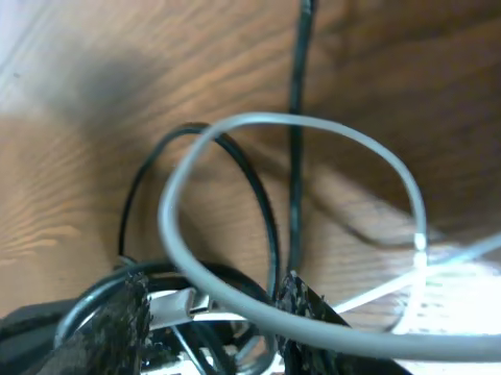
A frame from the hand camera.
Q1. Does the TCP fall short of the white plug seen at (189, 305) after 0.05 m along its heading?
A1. No

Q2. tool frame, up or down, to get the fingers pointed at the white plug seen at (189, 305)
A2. Down

